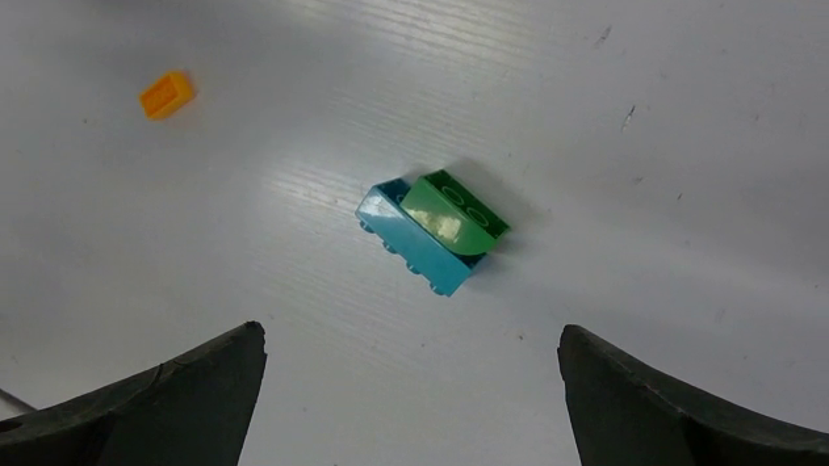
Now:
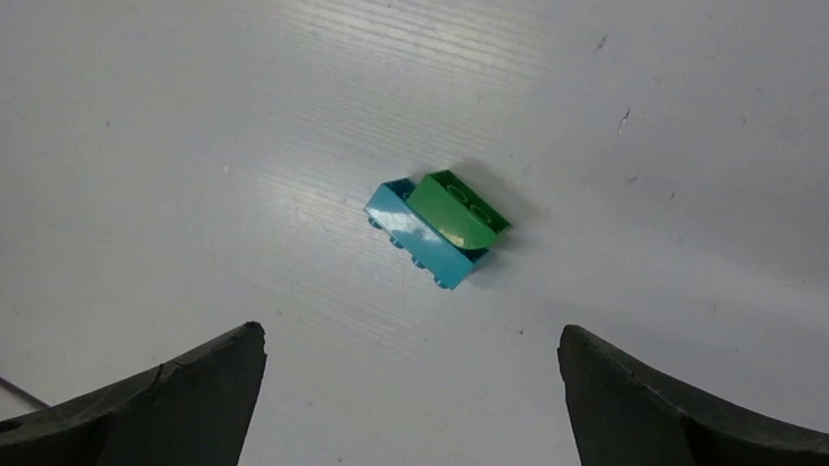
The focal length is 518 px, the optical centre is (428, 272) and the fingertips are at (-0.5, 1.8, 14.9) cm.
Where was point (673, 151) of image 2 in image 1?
[678, 150]
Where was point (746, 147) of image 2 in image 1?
[754, 145]
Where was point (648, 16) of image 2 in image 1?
[652, 7]
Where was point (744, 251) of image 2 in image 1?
[750, 254]
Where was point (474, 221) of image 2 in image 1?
[470, 225]
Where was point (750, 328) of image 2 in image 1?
[758, 334]
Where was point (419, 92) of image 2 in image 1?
[412, 88]
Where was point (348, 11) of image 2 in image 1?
[336, 1]
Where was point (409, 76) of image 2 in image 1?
[401, 71]
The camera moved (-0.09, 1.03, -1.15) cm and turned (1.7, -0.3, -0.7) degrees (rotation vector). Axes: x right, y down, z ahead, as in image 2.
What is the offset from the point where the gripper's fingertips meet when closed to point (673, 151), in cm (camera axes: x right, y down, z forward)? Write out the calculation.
Match in image 1: (678, 150)
Lens distortion: small
Corrected for the turn = (678, 150) rotated by (-1.7, 0.3, 0.7) degrees = (681, 169)
Shift in y = 169 - 151 = 18 px
Pixels from centre = 169 - 272 = -103 px
Depth = (focal length * move down - pixels from centre * move ahead) / shift = (518 * 1.03 - (-103) * (-1.15)) / 18 = (533.54 - 118.45) / 18 = 415.09 / 18 = 23.1 cm
Right of the camera = (x - centre x) * depth / focal length = (673 - 428) * 23.1 / 518 = 10.9 cm
Down from the camera = (y - centre y) * depth / focal length = (151 - 272) * 23.1 / 518 = -5.4 cm
From the fingertips = (right, down, depth) - fingertips = (10.9, -5.4, 23.1) - (-0.5, 1.8, 14.9) = (11.4, -7.2, 8.2) cm
If I closed now, would that point be between the fingertips? no
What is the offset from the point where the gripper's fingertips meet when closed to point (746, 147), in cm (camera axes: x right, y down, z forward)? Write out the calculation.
Match in image 1: (754, 145)
Lens distortion: small
Corrected for the turn = (754, 145) rotated by (-1.7, 0.3, 0.7) degrees = (757, 165)
Shift in y = 165 - 147 = 18 px
Pixels from centre = 165 - 272 = -107 px
Depth = (focal length * move down - pixels from centre * move ahead) / shift = (518 * 1.03 - (-107) * (-1.15)) / 18 = (533.54 - 123.05) / 18 = 410.49 / 18 = 22.8 cm
Right of the camera ≈ 14.2 cm
Down from the camera ≈ -5.6 cm
From the fingertips = (right, down, depth) - fingertips = (14.2, -5.6, 22.8) - (-0.5, 1.8, 14.9) = (14.7, -7.4, 7.9) cm
If I closed now, would that point be between the fingertips? no
